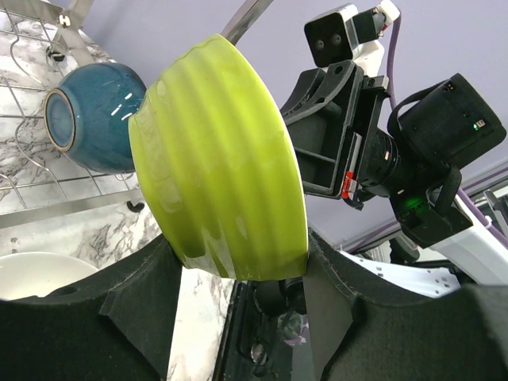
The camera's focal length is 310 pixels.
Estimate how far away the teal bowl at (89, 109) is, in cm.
31.3
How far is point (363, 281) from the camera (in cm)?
8.3
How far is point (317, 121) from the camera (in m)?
0.228
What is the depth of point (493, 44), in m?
0.499
